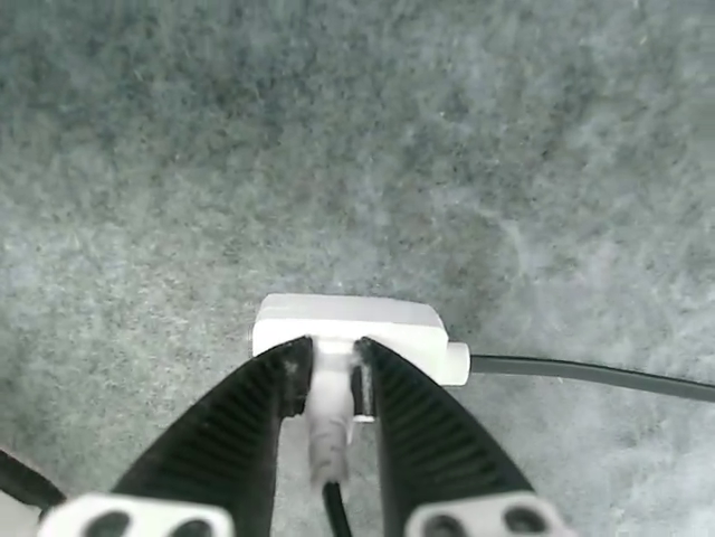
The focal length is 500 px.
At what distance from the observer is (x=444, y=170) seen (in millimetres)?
112

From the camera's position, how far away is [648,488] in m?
0.16

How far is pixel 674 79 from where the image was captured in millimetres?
106

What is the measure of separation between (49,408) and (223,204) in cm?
7.8

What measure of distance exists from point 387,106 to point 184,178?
47 mm

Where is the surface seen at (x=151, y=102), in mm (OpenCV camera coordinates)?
(-45, -34, 104)

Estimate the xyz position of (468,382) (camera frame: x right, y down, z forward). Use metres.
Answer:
(0.028, 0.031, 0.138)

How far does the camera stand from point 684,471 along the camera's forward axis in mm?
154

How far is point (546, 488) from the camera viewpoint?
6.10 inches

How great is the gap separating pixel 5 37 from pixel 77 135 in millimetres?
22

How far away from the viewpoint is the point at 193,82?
103 millimetres

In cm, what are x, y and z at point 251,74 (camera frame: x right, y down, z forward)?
(-2.3, -3.9, 10.2)

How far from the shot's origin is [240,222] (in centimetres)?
11.5

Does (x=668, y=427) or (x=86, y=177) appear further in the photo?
(x=668, y=427)

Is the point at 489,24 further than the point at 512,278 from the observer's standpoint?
No

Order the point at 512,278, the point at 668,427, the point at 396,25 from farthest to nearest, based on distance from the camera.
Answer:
1. the point at 668,427
2. the point at 512,278
3. the point at 396,25

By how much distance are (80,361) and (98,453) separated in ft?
0.10

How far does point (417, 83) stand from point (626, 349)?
0.292 ft

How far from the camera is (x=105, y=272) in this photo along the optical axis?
0.394ft

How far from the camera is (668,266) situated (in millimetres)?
125

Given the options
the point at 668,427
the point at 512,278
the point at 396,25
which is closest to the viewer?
the point at 396,25

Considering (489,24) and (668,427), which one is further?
(668,427)

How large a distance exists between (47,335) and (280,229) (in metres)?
0.07
